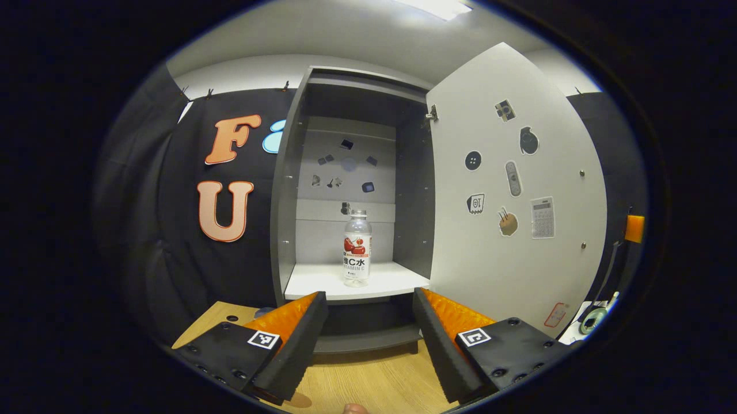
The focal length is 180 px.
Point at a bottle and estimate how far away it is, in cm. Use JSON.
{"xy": [357, 248], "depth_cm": 40.3}
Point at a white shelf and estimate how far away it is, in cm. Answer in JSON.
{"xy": [314, 282], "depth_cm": 42.4}
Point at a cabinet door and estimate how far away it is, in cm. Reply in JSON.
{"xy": [512, 190], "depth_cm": 21.9}
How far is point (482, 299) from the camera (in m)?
0.253
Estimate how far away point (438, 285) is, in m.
0.386
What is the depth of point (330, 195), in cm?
66.2
